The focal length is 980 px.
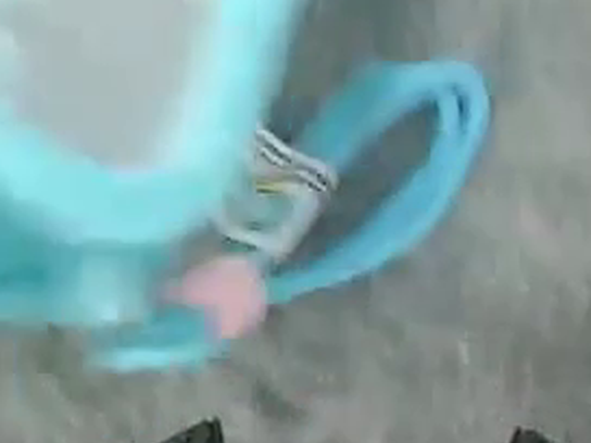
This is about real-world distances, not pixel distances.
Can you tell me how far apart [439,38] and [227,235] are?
3.01 inches

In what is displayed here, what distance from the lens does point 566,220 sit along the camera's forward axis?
10.02 inches

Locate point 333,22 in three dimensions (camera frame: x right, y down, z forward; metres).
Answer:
(0.010, -0.051, 0.256)

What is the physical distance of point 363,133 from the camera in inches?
9.91

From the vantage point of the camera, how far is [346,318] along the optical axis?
245 millimetres

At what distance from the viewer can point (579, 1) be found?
26.4cm

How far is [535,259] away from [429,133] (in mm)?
43

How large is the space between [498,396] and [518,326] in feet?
0.061

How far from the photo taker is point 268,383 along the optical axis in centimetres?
24.1

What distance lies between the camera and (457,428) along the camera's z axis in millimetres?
244

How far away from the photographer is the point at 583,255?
0.254m

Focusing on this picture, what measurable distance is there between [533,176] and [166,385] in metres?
0.108

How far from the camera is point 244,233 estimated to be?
0.797ft

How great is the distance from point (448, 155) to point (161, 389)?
0.307 feet

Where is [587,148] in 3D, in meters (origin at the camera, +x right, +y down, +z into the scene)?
(0.077, -0.019, 0.258)

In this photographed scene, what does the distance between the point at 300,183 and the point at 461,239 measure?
0.044 meters

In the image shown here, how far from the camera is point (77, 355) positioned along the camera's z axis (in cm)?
23.7

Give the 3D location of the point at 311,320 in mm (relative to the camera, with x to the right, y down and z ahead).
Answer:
(4, 25, 244)
